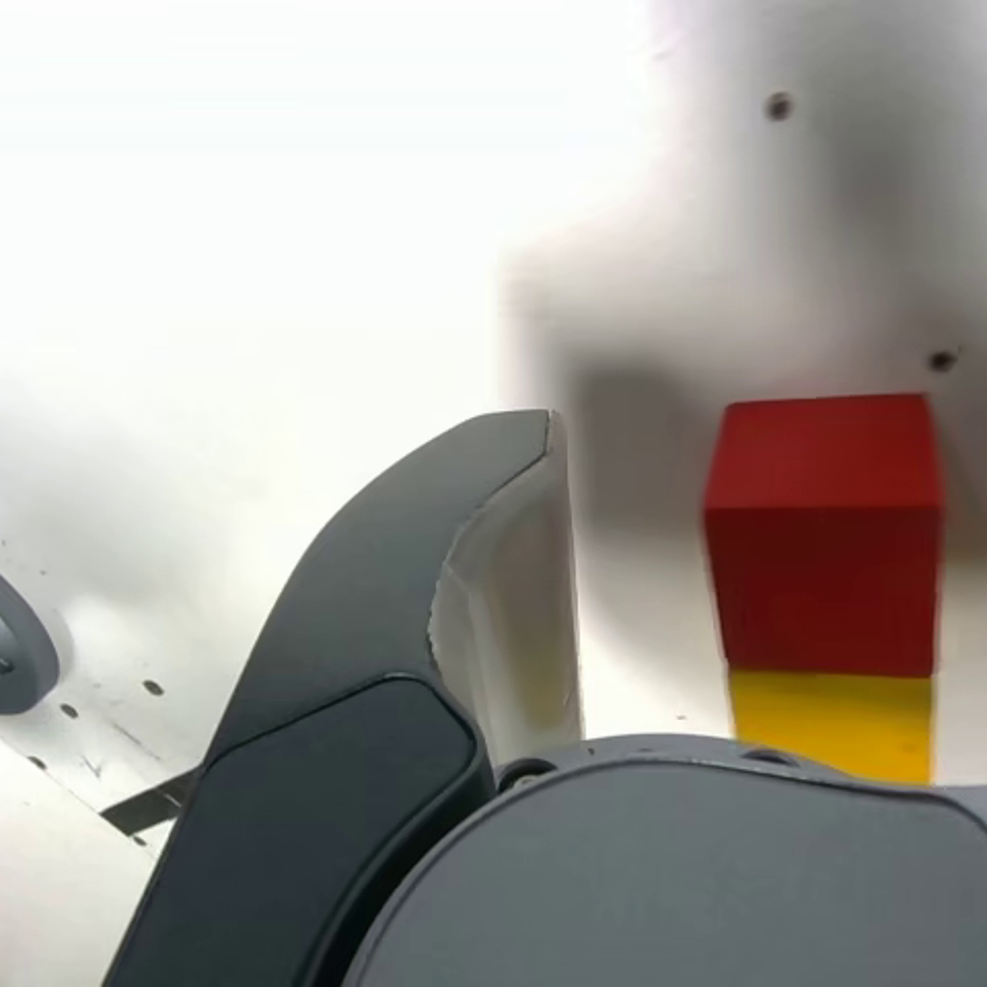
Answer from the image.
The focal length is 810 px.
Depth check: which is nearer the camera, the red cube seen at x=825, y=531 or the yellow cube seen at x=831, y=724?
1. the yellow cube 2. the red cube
2.

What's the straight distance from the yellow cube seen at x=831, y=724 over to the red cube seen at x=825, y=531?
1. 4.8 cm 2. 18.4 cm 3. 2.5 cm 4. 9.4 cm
1.

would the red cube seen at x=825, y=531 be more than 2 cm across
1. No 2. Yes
2.

